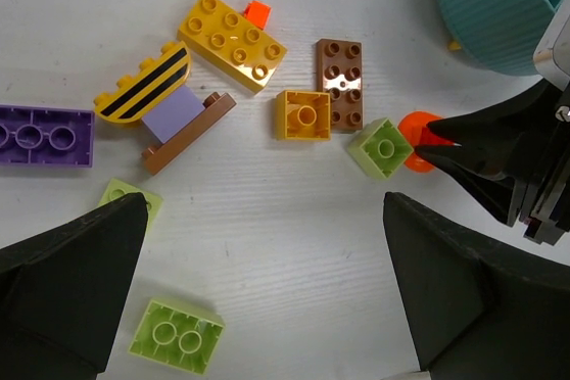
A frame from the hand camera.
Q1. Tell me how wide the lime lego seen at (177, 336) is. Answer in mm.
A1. 46

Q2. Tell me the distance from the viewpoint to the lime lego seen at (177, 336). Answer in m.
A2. 0.233

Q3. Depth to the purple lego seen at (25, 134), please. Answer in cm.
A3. 21.4

